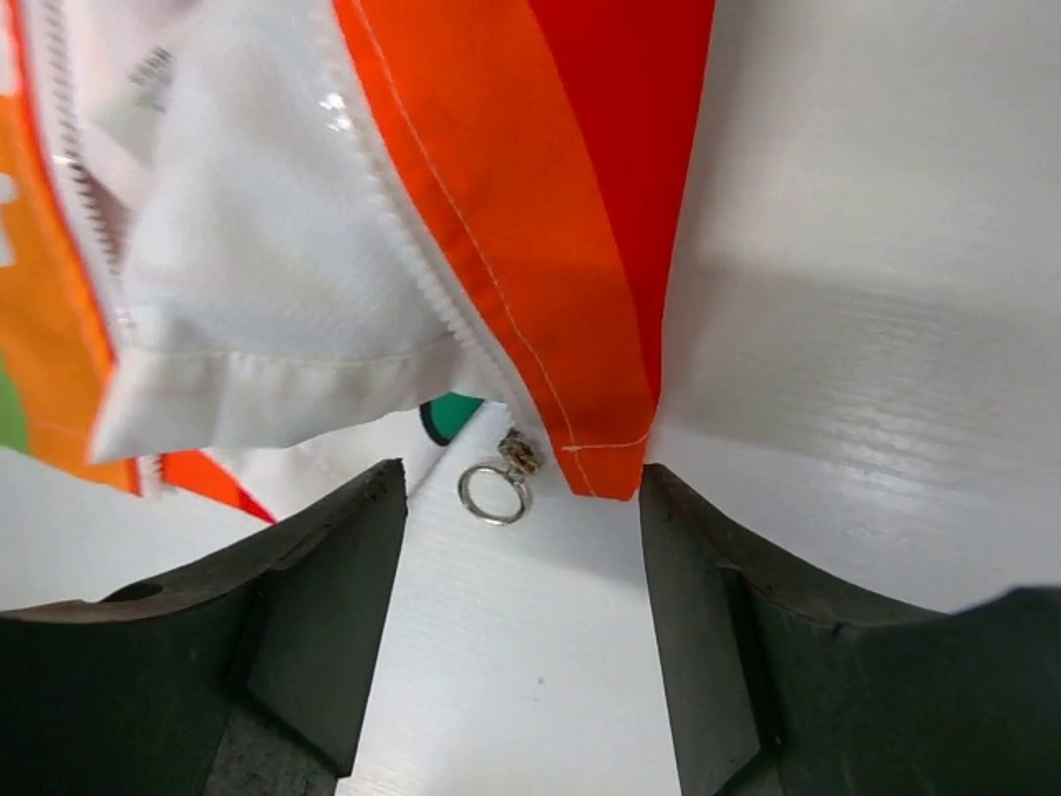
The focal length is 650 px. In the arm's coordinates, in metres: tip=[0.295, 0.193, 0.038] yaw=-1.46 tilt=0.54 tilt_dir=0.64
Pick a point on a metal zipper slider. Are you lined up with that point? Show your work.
Metal zipper slider: at (521, 460)
Spot straight below the gripper: (554, 425)
Gap right in the picture ≈ -0.009 m
Gap up in the picture ≈ -0.012 m
Picture right, in the arm's axes = (cos(yaw), sin(yaw)) = (cos(-1.46), sin(-1.46)) = (0.111, -0.994)
Picture up, in the arm's axes = (-sin(yaw), cos(yaw)) = (0.994, 0.111)
Move = gap right × picture right + gap up × picture up = -0.009 × (0.111, -0.994) + (-0.012) × (0.994, 0.111) = (-0.013, 0.008) m
New position = tip + move = (0.295, 0.193) + (-0.013, 0.008) = (0.282, 0.201) m
Length of the move = √((-0.013)² + 0.008²) = 0.015 m
Lined up (within 0.02 m)? 0.015 < 0.02, so yes
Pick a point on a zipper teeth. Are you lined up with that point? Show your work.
Zipper teeth: at (72, 181)
Spot straight below the gripper: (554, 425)
Gap right in the picture ≈ -0.126 m
Gap up in the picture ≈ 0.060 m
Picture right, in the arm's axes = (cos(yaw), sin(yaw)) = (cos(-1.46), sin(-1.46)) = (0.111, -0.994)
Picture up, in the arm's axes = (-sin(yaw), cos(yaw)) = (0.994, 0.111)
Move = gap right × picture right + gap up × picture up = -0.126 × (0.111, -0.994) + 0.060 × (0.994, 0.111) = (0.046, 0.132) m
New position = tip + move = (0.295, 0.193) + (0.046, 0.132) = (0.341, 0.325) m
Length of the move = √(0.046² + 0.132²) = 0.140 m
Lined up (within 0.02 m)? 0.140 ≥ 0.02, so no
